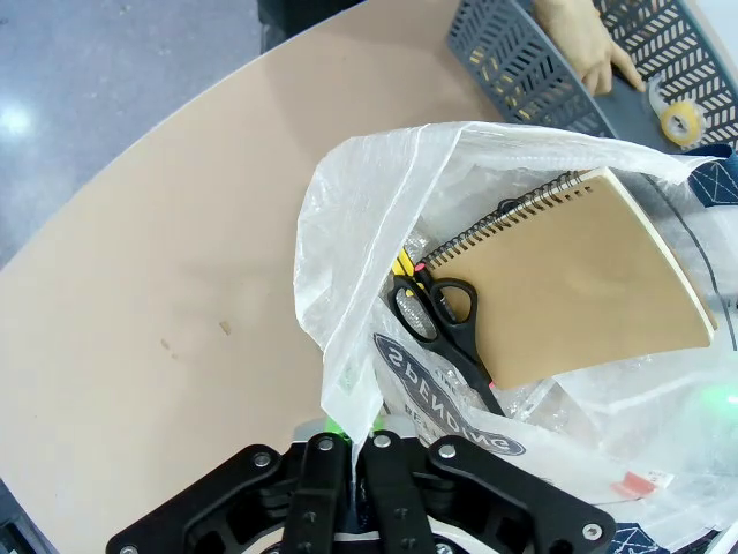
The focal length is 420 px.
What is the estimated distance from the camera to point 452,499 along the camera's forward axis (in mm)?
97

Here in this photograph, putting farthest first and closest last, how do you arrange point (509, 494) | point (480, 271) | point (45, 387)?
point (45, 387) > point (480, 271) > point (509, 494)

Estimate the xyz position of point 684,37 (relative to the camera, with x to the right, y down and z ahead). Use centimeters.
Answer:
(31.9, -24.8, 28.0)

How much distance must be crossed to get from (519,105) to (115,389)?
450mm

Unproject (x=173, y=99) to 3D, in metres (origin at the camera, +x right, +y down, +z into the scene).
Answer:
(-0.645, -0.605, 1.189)

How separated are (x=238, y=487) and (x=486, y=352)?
28.7 centimetres

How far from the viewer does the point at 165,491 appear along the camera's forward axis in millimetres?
344

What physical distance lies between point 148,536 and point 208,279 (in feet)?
0.973

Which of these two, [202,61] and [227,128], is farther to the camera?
[202,61]

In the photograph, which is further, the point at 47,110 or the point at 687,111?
the point at 47,110

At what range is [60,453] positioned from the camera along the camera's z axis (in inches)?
12.99

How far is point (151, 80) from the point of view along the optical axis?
3.861 ft

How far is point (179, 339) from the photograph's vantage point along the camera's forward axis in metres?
0.344

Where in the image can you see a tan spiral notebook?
(577, 270)

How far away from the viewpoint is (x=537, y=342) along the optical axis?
28.9cm

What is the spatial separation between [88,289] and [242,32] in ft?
4.029

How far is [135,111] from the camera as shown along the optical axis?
117.7cm

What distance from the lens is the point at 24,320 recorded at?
1.061 feet
